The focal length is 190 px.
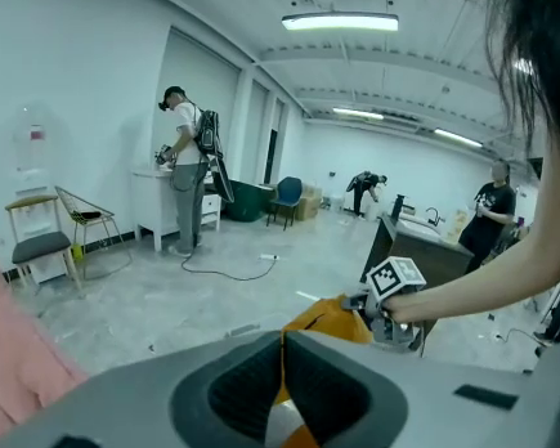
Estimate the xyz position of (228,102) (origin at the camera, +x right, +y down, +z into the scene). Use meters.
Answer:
(-0.818, -1.966, 2.793)

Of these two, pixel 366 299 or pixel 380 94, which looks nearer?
pixel 366 299

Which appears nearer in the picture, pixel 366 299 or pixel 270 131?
pixel 366 299

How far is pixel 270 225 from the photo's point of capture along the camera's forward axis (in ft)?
9.84

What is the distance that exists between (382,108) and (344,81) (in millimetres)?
1220

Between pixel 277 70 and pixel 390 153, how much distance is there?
3.15 m

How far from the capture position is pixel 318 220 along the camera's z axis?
3767 mm

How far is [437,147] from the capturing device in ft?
12.20

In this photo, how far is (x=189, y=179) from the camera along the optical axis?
5.160 ft

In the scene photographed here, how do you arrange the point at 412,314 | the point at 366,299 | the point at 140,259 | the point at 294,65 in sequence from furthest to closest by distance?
the point at 294,65
the point at 140,259
the point at 366,299
the point at 412,314

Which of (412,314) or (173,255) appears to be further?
(173,255)

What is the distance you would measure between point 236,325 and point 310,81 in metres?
4.30

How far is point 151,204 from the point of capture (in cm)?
164.3

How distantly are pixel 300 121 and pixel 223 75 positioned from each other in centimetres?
267.6

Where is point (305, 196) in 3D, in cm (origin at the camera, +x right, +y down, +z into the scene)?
(47.7, -51.7, 355.4)

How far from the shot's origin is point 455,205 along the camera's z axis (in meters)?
3.75

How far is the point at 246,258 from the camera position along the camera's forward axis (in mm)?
1916

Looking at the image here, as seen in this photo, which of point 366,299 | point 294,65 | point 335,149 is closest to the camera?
point 366,299

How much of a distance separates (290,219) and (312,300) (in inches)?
84.58

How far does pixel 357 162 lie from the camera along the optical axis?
4.56m

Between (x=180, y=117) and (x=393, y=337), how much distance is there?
1860mm

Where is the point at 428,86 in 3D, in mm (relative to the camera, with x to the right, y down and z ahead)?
(2400, -2275, 2343)

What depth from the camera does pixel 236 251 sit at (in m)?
2.01
